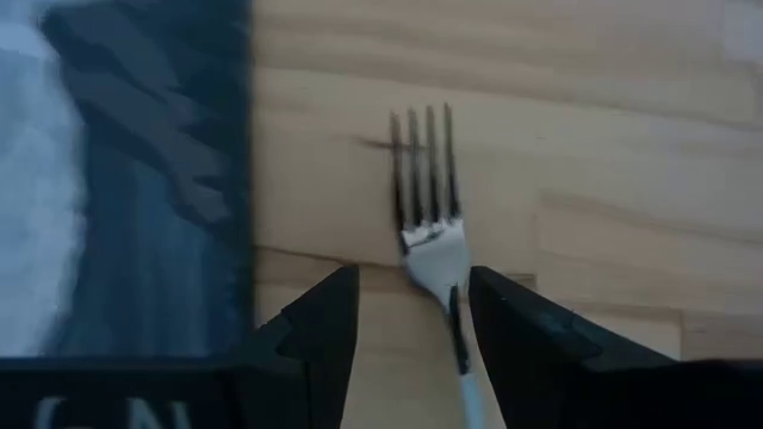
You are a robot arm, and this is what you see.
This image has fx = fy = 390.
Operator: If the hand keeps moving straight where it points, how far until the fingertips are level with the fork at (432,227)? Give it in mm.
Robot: 13 millimetres
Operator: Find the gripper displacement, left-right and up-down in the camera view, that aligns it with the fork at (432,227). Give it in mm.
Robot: Right: 4 millimetres; up: 13 millimetres
